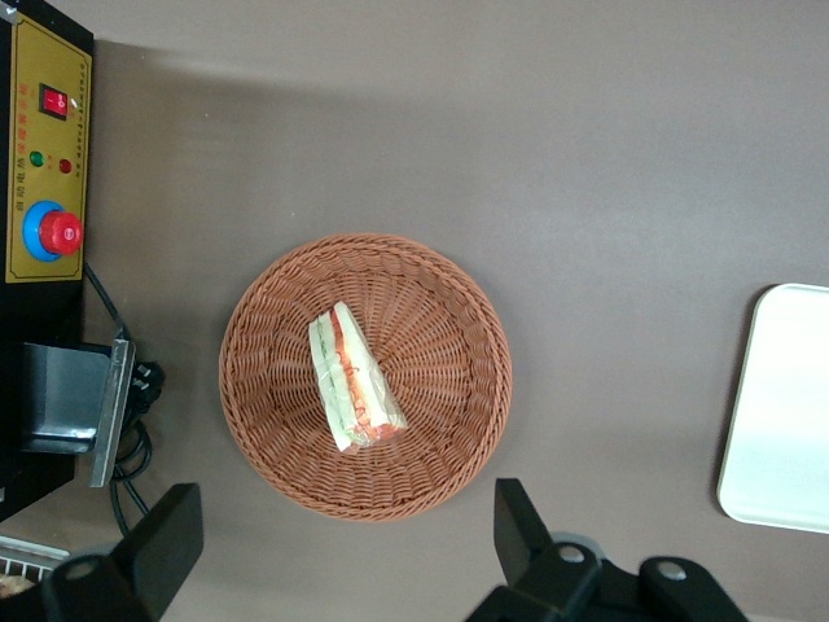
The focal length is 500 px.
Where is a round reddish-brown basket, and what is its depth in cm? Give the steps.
Position in the image: (441, 298)
Opposite edges: (219, 377), (512, 377)
Size in the image = 512 - 219 = 293 px
True size ≈ 29.4 cm
Depth = focal length · true size / size in the image = 500 · 29.4 / 293 = 50.2 cm
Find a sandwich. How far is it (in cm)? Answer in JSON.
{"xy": [351, 382], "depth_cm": 48.4}
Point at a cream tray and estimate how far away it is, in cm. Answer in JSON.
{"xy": [777, 401], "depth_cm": 53.4}
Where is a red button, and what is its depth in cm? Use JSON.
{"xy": [53, 233], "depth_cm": 47.6}
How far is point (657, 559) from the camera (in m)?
0.102
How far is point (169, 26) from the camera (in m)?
0.523
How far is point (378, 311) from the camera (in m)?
0.537
